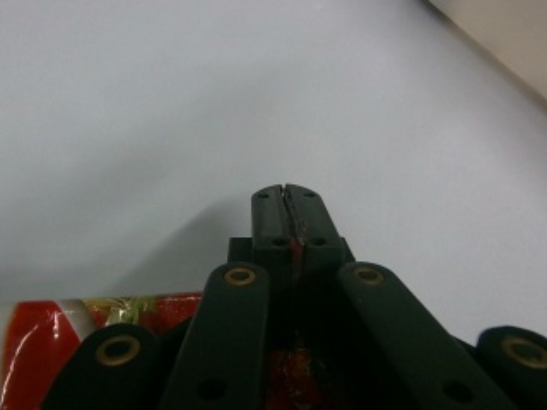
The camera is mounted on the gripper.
<question>Please tell me the depth of point (293,386) as seen from the camera.</question>
<answer>7.6 centimeters</answer>
<question>Work out how far point (65,226) is from the camera's viewpoint.</question>
<answer>11.4 centimeters</answer>
<question>i need the depth for point (364,298)</question>
<answer>6.7 centimeters</answer>
